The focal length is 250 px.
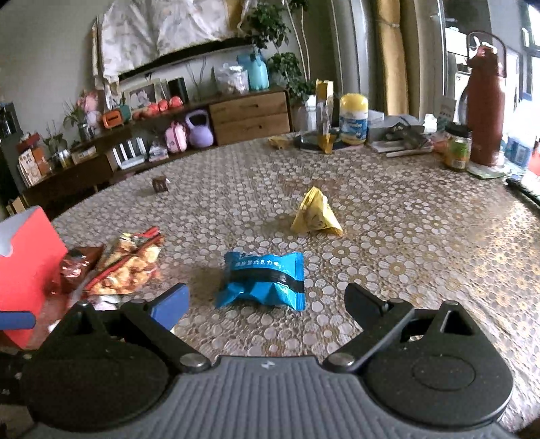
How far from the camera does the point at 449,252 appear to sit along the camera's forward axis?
0.810ft

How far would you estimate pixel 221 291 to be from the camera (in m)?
0.244

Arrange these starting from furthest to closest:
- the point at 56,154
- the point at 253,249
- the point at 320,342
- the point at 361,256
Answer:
the point at 56,154
the point at 253,249
the point at 361,256
the point at 320,342

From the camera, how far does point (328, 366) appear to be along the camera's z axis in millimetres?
54

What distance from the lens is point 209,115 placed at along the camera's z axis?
154.0 cm

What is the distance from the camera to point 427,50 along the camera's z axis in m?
1.015

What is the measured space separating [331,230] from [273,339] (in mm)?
161

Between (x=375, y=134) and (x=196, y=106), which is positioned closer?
(x=375, y=134)

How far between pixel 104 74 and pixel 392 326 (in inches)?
81.87

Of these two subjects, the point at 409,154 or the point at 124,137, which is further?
the point at 124,137

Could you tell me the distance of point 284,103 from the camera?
152.6cm

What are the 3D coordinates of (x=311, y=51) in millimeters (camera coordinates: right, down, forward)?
(316, -1234, 1465)

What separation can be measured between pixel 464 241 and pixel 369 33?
160.5cm

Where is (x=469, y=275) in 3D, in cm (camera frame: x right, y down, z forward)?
(22.8, 5.6, 21.3)

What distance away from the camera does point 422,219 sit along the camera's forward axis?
301 mm

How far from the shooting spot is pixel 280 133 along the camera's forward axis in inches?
64.93

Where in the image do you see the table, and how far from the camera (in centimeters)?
(404, 216), 31.2 centimeters

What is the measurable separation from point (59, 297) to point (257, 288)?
1.029 feet
